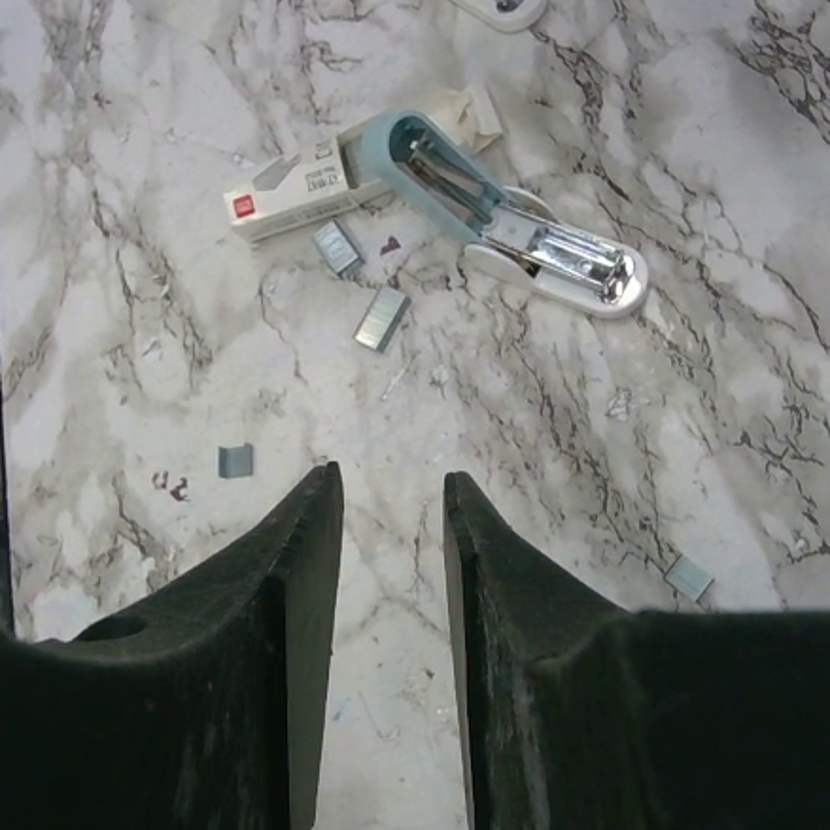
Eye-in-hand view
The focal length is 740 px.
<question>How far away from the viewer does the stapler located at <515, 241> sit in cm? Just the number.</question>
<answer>27.2</answer>
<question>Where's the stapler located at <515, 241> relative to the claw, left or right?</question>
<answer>right</answer>
